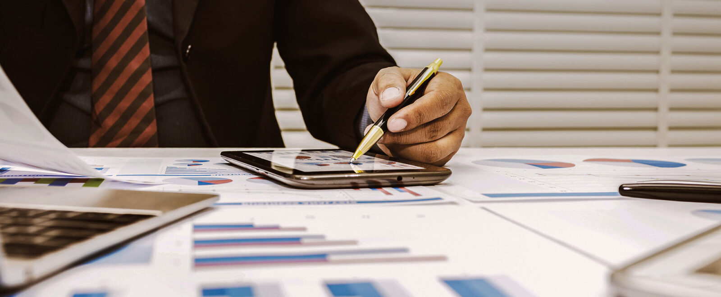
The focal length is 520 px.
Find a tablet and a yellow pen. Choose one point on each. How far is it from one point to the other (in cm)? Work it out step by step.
Tablet: pixel (335, 168), depth ≈ 40.5 cm
Yellow pen: pixel (407, 101), depth ≈ 50.7 cm
Offset in the image plane ≈ 9.0 cm
Depth offset = 50.7 − 40.5 = 10.2 cm
Straight-line distance = √(offset in the image plane² + depth offset²) = √(9.0² + 10.2²) = 13.6 cm
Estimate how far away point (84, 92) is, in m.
0.720
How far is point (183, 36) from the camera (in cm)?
72.8
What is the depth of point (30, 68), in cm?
71.2
